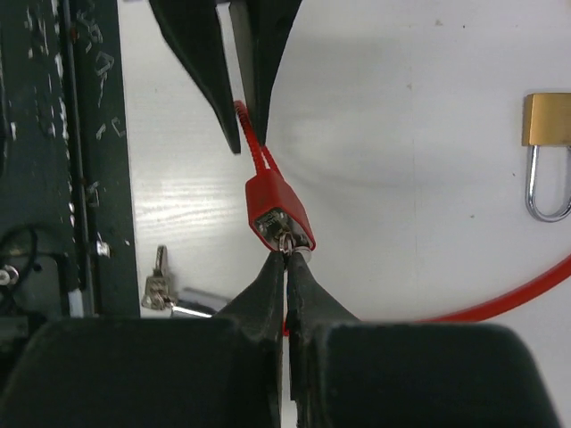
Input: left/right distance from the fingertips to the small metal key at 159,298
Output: left: 98 mm
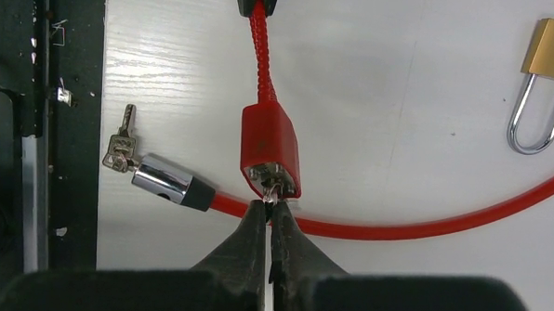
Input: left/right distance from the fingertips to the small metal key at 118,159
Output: left: 110 mm
